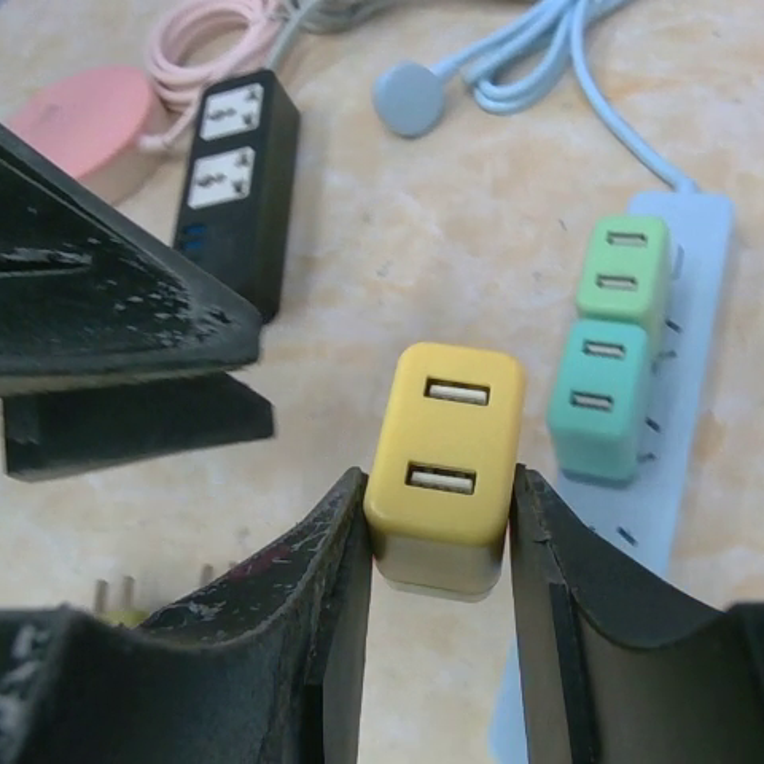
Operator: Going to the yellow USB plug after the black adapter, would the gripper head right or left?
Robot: right
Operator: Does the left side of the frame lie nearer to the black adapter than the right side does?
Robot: yes
